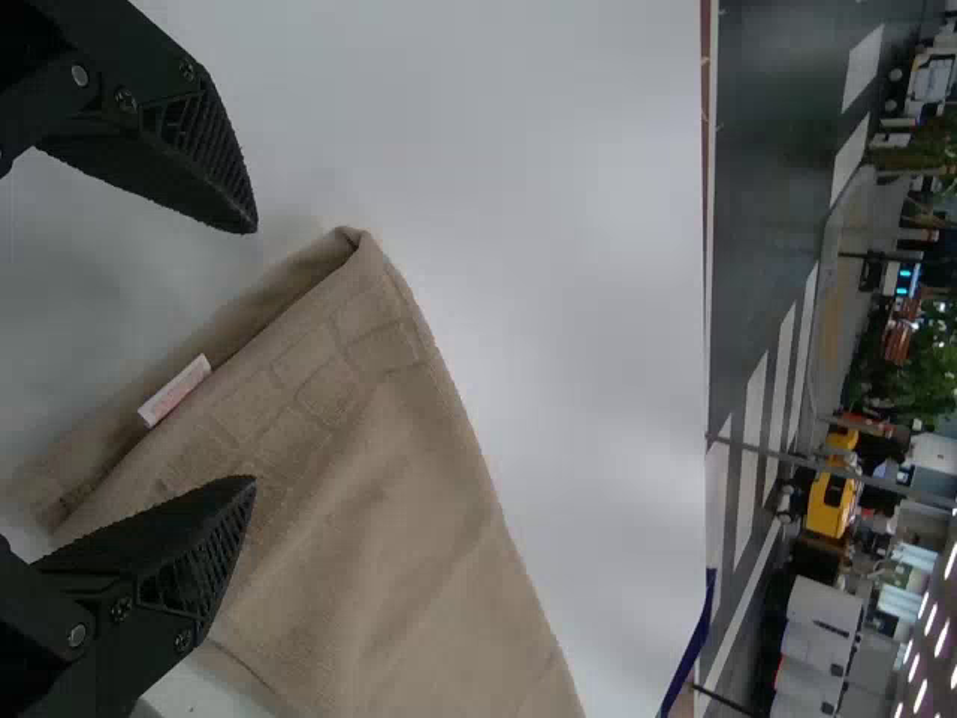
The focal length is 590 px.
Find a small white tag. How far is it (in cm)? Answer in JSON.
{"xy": [175, 391], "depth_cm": 21.5}
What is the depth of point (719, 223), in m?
3.335
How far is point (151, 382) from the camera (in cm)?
20.8
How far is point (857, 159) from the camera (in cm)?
675.9
